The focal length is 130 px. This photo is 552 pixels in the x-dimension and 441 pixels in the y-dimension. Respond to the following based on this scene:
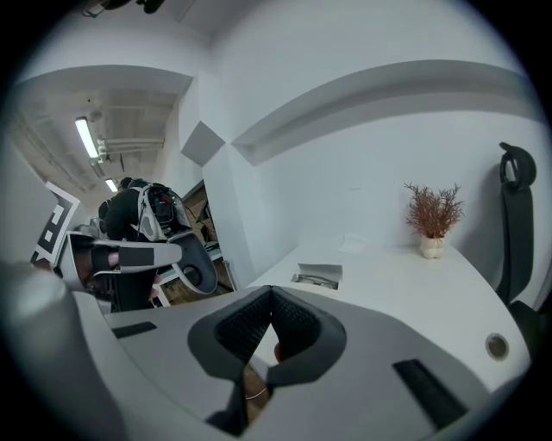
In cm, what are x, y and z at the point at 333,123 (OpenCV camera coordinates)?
(27.1, -46.0, 50.3)

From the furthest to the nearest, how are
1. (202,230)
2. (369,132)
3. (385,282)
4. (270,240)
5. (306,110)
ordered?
(202,230) > (270,240) > (306,110) > (369,132) > (385,282)

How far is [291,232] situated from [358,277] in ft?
1.54

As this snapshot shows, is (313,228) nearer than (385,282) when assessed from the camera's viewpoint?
No

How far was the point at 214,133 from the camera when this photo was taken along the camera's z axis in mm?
643

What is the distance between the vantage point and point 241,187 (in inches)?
29.94

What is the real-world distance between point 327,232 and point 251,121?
70.6 cm

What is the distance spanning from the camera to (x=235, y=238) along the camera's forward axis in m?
0.83

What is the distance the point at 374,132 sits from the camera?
414 mm

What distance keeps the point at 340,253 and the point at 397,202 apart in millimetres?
341

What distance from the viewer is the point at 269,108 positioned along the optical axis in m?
0.50

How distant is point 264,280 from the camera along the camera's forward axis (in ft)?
1.58

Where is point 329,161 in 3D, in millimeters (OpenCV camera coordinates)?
(254, -285, 568)

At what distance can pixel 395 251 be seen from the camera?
0.43m

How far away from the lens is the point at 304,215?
715 mm

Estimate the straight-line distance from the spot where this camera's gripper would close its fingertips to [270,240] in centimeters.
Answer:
80.7

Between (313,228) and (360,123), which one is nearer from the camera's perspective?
(360,123)

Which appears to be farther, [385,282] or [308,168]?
[308,168]

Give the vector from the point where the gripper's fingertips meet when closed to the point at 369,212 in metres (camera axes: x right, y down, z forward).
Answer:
(0.428, -0.091, 0.407)

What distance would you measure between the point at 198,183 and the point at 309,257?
3.918 feet

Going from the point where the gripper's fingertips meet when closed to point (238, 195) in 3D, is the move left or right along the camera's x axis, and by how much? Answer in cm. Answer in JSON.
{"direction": "left", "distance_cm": 21.5}

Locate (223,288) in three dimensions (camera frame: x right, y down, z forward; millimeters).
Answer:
(-754, 988, 1686)

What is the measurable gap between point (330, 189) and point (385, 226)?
1.006 feet

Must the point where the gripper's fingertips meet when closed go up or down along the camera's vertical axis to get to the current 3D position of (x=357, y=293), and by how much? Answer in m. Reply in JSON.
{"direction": "down", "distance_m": 0.153}

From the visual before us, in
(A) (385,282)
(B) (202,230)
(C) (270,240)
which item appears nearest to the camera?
(A) (385,282)

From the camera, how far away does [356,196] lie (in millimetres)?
534

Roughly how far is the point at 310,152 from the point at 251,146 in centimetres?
42.7
